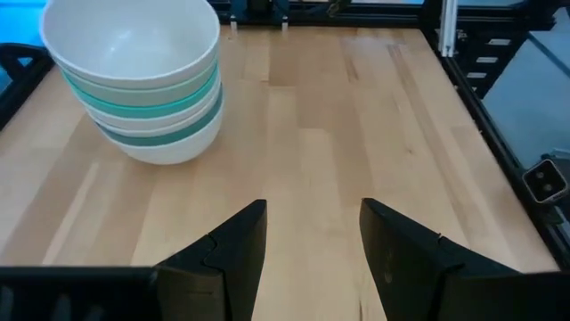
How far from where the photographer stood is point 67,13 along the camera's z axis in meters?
0.257

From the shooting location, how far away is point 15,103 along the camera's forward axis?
1.435ft

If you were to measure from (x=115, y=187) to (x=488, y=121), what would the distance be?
54.9 cm

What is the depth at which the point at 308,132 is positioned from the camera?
42.8cm

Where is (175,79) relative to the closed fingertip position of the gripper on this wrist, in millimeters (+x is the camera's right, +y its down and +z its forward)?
(-111, -93, 147)

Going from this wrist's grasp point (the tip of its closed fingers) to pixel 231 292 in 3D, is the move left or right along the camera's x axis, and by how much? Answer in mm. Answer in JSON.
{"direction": "left", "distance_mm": 23}

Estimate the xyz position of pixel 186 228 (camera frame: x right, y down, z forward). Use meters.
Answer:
(-0.116, 0.075, 0.329)

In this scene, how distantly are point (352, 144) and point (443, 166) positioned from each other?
0.128 m

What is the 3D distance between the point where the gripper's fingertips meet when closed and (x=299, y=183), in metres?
0.263

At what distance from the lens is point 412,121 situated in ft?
1.480

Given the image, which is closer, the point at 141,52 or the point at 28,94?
the point at 141,52

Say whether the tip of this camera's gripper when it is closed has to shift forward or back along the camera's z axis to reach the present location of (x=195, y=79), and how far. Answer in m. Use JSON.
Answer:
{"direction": "forward", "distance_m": 0.165}

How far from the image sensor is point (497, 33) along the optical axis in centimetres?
63.3

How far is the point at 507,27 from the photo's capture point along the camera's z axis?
2.050ft

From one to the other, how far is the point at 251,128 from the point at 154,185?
0.504 ft

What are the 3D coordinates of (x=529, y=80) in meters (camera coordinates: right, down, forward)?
(1.663, -0.565, 1.957)

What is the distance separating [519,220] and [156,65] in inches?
19.22

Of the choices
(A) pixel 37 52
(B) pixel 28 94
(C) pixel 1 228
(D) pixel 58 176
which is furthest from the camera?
(A) pixel 37 52

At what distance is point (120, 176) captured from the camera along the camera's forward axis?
14.55 inches

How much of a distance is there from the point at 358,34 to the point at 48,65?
23.07 inches

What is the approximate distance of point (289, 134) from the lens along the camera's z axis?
16.71 inches

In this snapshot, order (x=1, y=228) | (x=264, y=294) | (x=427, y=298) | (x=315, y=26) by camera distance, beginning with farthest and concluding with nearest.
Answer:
(x=315, y=26)
(x=1, y=228)
(x=264, y=294)
(x=427, y=298)

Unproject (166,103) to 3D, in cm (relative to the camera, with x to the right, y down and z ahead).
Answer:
(-11.5, -5.6, 27.2)

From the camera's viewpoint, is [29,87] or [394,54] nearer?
[29,87]

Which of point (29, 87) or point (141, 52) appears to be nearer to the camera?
point (141, 52)

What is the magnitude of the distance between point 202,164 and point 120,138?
10.5 centimetres

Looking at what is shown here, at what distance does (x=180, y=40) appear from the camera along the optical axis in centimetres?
34.1
